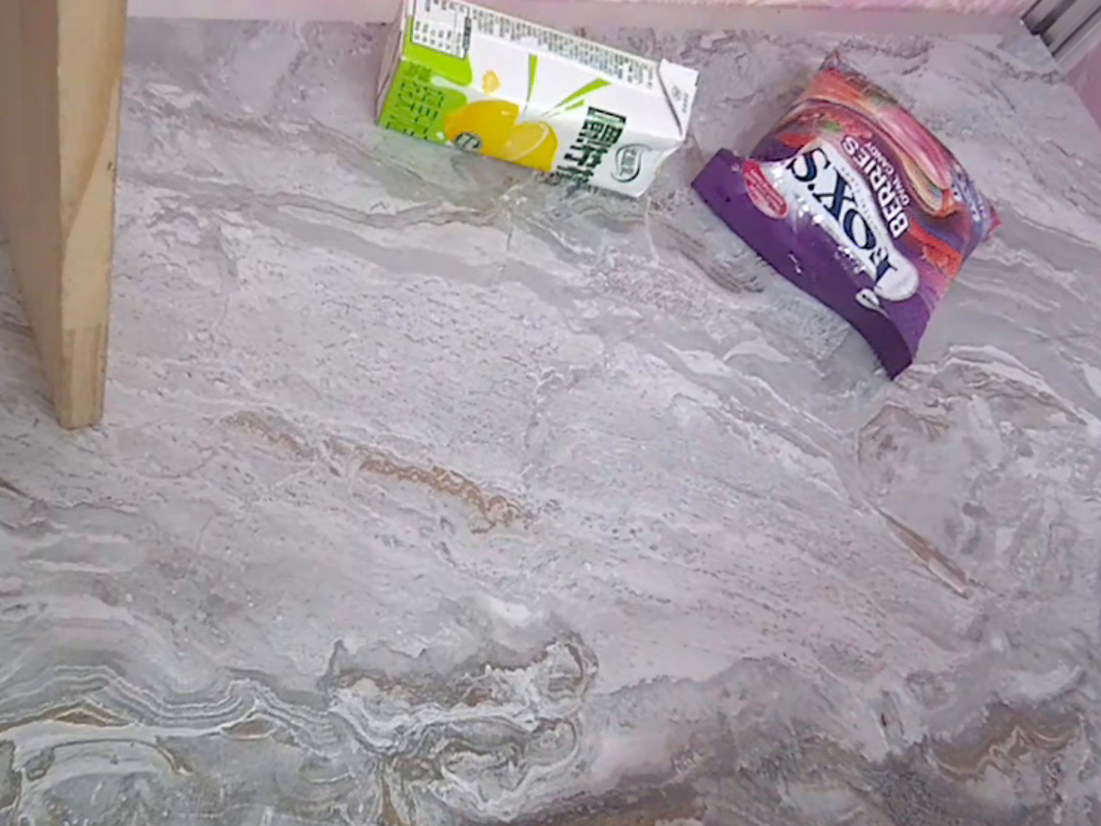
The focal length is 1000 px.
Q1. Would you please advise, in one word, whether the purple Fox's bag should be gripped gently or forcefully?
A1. Gently

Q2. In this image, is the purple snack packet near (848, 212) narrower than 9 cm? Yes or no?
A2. no

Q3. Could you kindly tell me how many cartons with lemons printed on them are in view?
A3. There is one carton with lemons printed on it.

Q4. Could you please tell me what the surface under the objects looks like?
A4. Grey with marble-like swirls

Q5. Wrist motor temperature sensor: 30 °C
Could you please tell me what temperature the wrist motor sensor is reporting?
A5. The wrist motor temperature sensor is reporting 30 °C.

